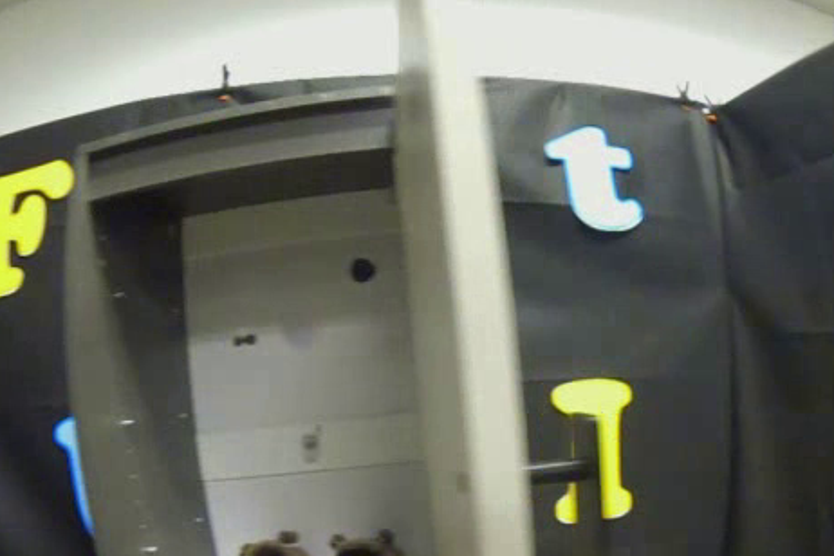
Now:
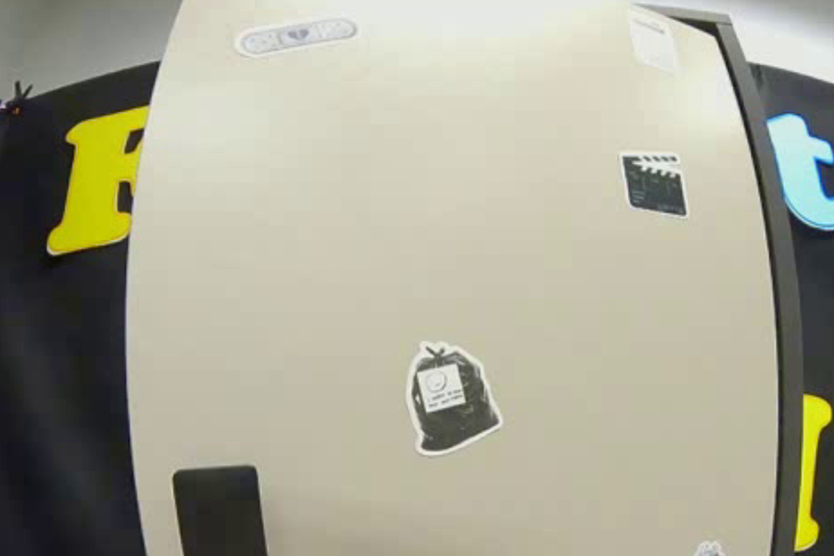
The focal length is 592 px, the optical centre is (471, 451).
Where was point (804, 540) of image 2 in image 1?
[616, 508]
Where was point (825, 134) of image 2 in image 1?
[626, 141]
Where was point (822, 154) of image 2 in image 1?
[619, 161]
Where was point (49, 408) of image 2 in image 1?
out of view
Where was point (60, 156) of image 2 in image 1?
out of view
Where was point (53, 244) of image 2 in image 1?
out of view
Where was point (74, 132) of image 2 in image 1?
out of view
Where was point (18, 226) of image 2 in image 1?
out of view
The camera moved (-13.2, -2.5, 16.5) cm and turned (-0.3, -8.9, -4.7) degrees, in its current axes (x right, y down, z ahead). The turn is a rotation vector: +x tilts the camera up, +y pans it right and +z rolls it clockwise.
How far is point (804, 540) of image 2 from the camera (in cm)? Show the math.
In image 1: (616, 508)
Lens distortion: too large to triangulate
Depth: about 91.1 cm
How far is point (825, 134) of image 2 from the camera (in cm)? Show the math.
In image 1: (626, 141)
Lens distortion: too large to triangulate
Depth: about 80.8 cm
